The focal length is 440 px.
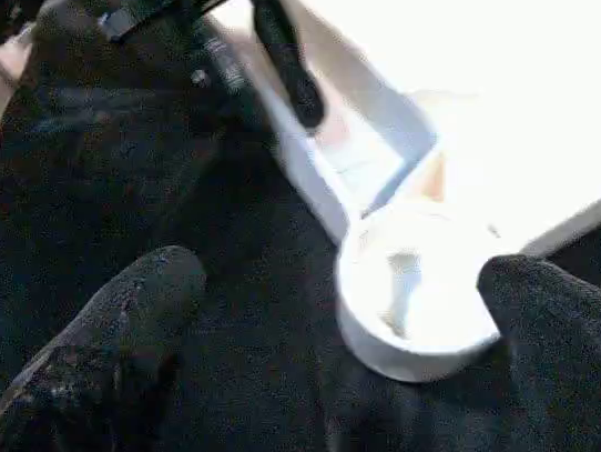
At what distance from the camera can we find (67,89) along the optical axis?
0.884 ft

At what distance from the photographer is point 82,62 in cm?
28.3

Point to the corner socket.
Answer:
[415, 290]

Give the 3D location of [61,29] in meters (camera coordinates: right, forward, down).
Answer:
(-0.160, 0.302, -0.132)

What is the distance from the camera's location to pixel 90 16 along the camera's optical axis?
311 millimetres

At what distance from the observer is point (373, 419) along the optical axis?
0.537ft

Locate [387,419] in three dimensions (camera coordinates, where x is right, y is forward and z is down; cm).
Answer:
(3.3, 16.4, 7.4)

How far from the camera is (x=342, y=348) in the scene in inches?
7.07

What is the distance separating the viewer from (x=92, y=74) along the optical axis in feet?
0.909

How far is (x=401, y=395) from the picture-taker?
6.64 inches

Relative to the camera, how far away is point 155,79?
10.84 inches
